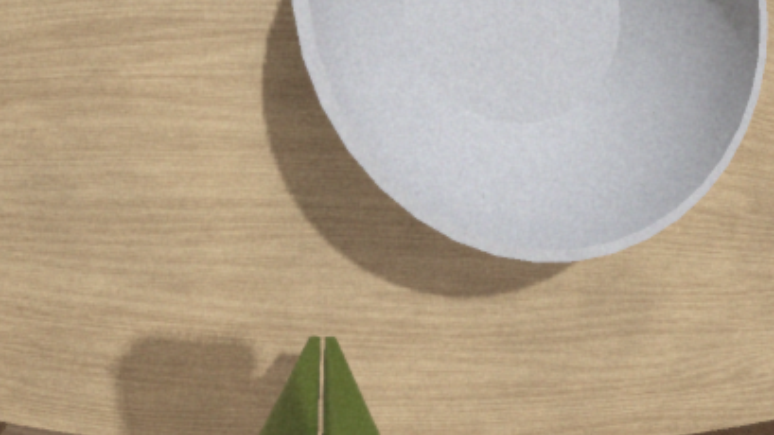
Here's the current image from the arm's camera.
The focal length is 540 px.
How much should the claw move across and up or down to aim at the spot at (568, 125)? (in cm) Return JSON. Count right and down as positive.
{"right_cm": 6.7, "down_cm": -4.9}
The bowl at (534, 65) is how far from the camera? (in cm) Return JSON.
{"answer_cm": 13.1}
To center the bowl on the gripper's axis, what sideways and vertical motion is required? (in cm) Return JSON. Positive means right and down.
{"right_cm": 5.6, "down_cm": -6.5}
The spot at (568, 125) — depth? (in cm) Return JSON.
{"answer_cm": 13.5}
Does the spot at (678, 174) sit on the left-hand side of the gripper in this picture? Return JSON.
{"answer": false}
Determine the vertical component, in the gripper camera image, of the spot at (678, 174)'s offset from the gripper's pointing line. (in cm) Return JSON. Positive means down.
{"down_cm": -4.3}
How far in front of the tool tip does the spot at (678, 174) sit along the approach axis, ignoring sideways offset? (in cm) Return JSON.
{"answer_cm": 1.3}
